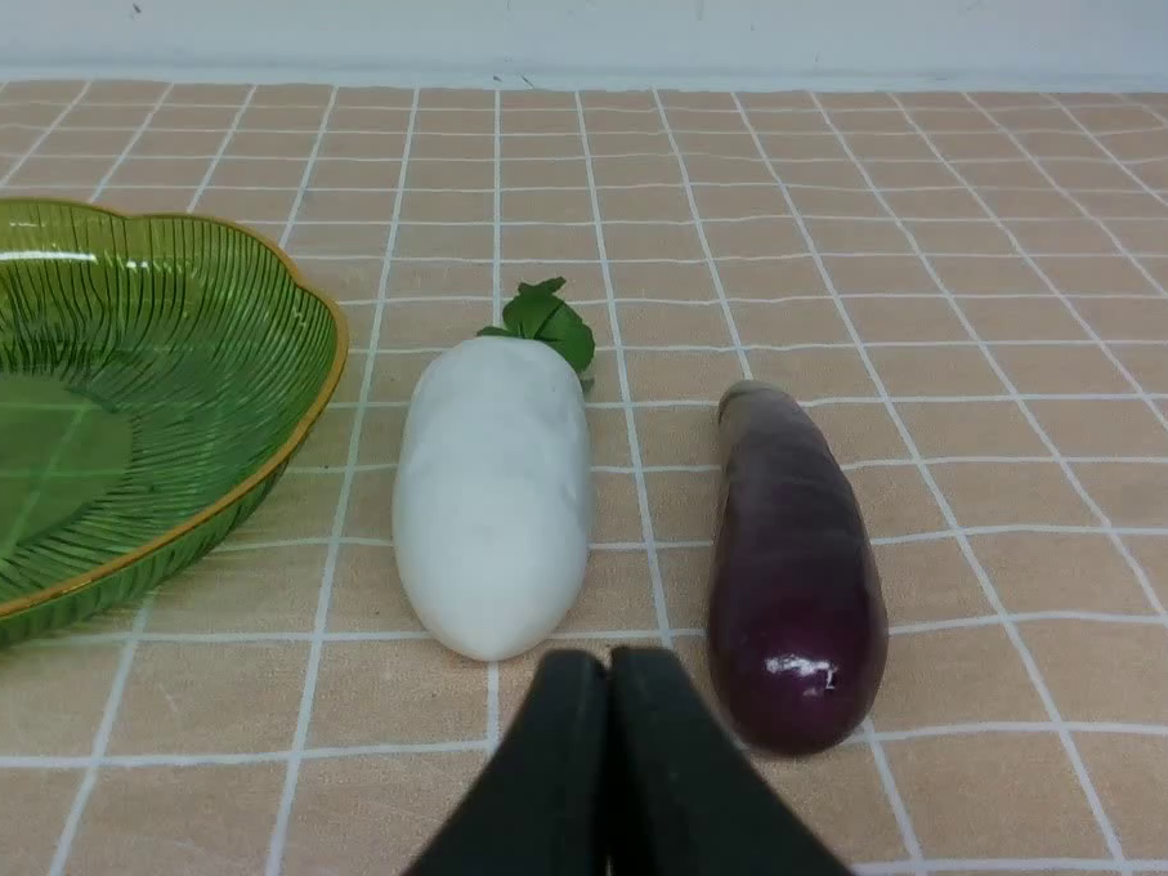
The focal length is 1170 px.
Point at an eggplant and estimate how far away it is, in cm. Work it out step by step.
Pixel: (793, 613)
Edge pixels: (712, 568), (875, 568)
Size in pixels = 875 − 712 = 163 px
Physical size ≈ 4.1 cm
Distance from the camera = focal length × physical size / size in pixels = 1170 × 4.1 / 163 = 29.4 cm
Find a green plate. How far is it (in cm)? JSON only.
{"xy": [32, 371], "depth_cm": 42.9}
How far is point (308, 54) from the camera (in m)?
0.71
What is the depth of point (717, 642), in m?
0.29
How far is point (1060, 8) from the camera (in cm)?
71.7
